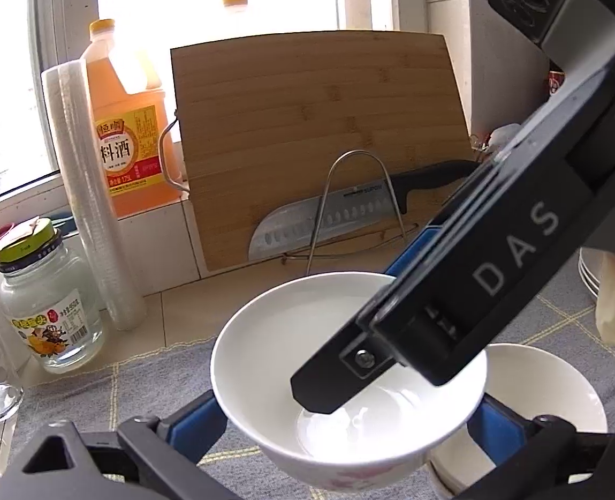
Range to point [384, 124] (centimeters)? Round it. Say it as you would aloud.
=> Forty-five centimetres.
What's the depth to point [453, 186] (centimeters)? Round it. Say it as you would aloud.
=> Forty-seven centimetres.
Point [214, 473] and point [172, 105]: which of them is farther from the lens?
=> Point [172, 105].
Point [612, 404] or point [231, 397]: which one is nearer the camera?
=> Point [231, 397].
